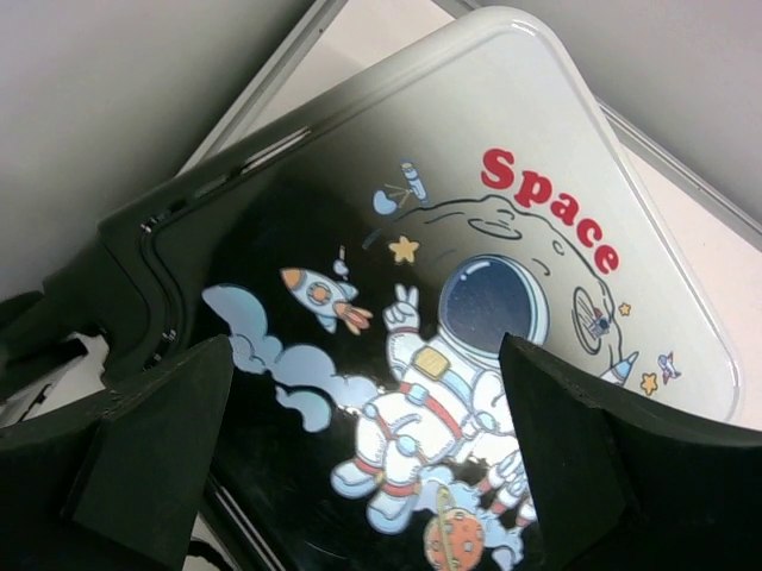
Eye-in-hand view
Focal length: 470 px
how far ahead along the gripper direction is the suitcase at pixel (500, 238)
0.141 m.
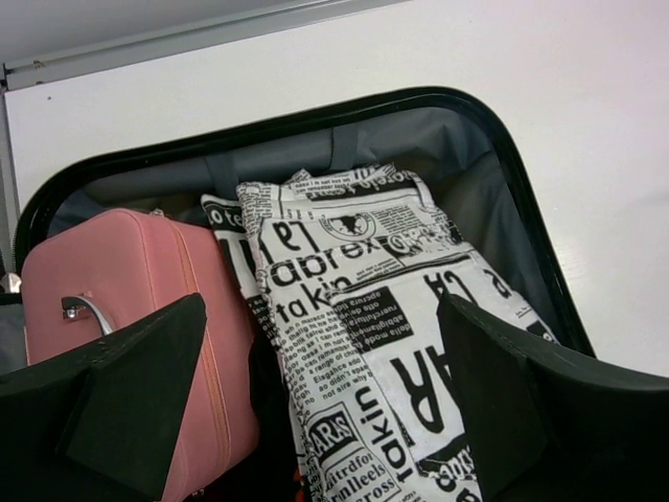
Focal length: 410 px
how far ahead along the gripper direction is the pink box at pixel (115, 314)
0.058 m.
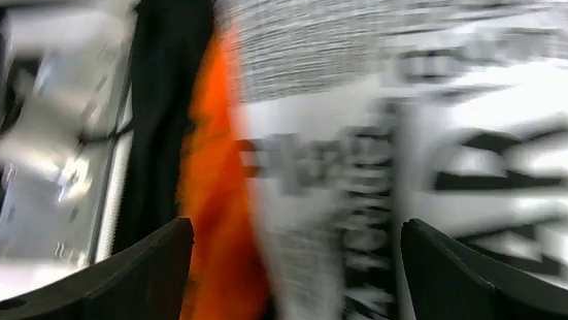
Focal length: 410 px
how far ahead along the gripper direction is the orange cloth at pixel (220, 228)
0.012 m.
